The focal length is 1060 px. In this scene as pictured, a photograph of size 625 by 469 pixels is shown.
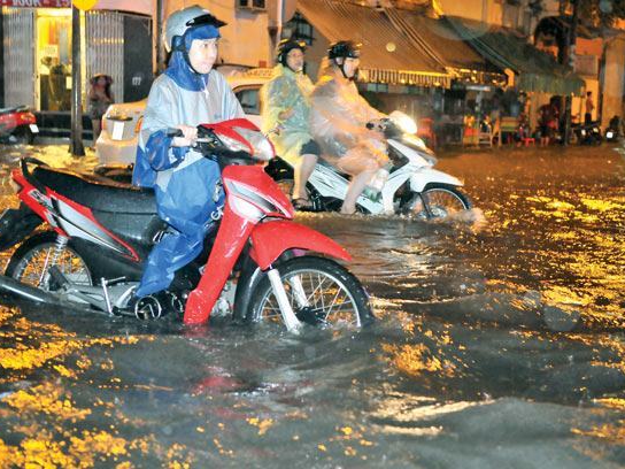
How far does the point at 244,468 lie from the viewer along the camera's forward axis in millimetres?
3796

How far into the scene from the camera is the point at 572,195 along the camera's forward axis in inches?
605

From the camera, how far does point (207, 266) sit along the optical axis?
5.49m

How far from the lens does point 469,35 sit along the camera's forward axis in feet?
111

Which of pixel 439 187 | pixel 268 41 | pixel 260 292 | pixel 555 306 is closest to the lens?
pixel 260 292

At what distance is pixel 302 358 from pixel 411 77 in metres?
23.0

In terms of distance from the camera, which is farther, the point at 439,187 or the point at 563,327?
the point at 439,187

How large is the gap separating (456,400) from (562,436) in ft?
2.03

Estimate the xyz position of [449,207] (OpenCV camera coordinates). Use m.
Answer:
(1.43, -0.28, 11.00)

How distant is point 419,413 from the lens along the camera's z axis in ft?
14.5

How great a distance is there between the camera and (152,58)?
2473cm

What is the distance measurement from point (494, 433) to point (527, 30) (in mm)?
38512

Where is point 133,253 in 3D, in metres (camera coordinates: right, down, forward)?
(-0.98, 0.10, 5.80)

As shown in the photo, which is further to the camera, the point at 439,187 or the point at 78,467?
the point at 439,187

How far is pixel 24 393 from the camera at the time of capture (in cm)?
458

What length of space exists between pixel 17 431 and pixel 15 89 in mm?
23161

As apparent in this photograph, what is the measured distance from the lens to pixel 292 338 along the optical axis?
5.42m

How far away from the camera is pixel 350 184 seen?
10923 mm

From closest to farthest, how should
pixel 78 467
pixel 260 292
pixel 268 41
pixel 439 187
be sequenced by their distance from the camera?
pixel 78 467, pixel 260 292, pixel 439 187, pixel 268 41

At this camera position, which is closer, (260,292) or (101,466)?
(101,466)

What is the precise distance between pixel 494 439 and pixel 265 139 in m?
1.94

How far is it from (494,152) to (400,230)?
770 inches

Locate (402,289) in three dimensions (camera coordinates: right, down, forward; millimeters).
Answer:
(634, 384, 7423)
